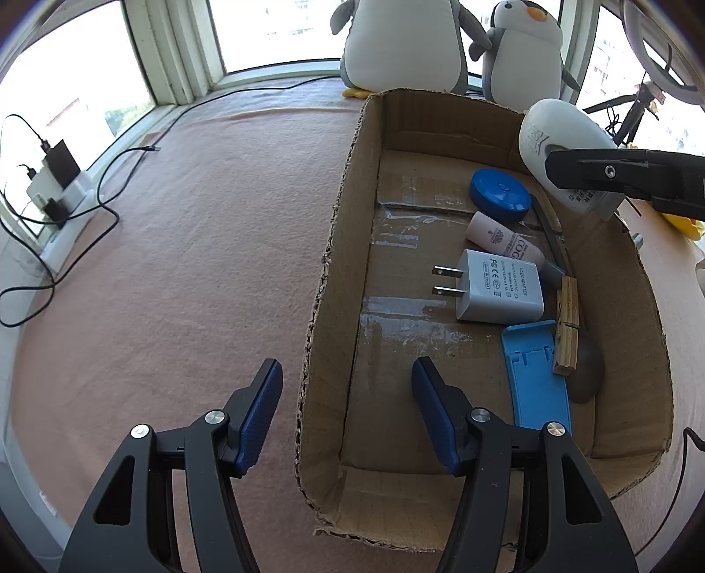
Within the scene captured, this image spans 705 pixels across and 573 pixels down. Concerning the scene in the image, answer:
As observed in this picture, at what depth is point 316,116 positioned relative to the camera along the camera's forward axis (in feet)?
0.889

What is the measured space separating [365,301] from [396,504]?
104mm

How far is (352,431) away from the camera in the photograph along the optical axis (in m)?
0.113

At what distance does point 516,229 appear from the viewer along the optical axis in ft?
0.541

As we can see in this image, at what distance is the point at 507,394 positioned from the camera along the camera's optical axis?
4.46 inches

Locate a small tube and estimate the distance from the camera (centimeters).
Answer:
(502,238), 14.2 centimeters

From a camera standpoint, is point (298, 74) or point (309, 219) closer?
point (309, 219)

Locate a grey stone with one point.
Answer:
(586, 370)

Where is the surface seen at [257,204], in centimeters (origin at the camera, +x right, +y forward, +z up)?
(-7.0, 19.5, 6.9)

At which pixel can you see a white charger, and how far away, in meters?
[498,287], 0.120 meters

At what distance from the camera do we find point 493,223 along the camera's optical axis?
146 millimetres

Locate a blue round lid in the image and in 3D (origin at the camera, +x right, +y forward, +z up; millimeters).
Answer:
(500, 194), at (109, 161, 70)

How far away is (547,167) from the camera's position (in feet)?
0.308

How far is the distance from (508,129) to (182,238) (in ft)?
0.945

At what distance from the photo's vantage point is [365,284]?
0.151 m

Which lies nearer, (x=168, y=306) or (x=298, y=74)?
(x=168, y=306)

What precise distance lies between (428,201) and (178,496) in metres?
0.249

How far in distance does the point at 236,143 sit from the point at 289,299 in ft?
0.718

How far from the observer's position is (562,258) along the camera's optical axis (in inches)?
6.01

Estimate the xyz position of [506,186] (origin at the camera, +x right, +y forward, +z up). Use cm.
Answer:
(11.8, 16.5, 7.9)

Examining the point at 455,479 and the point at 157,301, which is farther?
the point at 157,301

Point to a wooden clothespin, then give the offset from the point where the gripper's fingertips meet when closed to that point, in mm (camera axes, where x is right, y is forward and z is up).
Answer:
(566, 322), offset (122, -17, 18)
